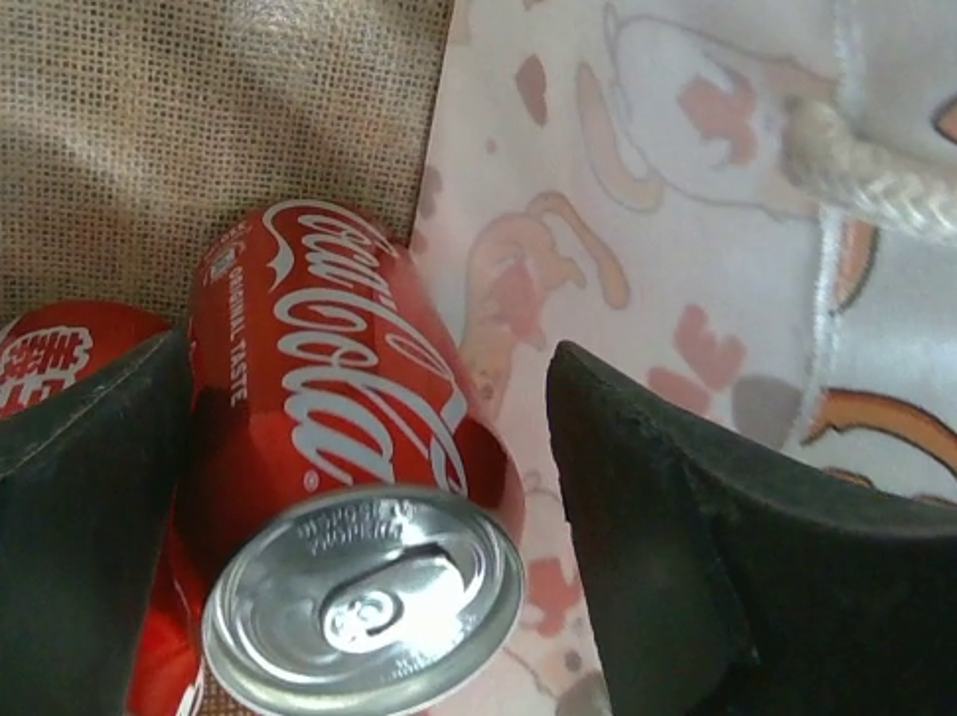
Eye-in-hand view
Estimate the straight-line distance from the gripper tips to the beverage located at x=352, y=513. (Unit: centimeters)
4.2 cm
pointing line of jaws within 5 cm of the red can located at x=62, y=344
No
Is the gripper going to be short of the red can located at x=62, y=344 even after moving 2.9 cm in the direction it points?
No
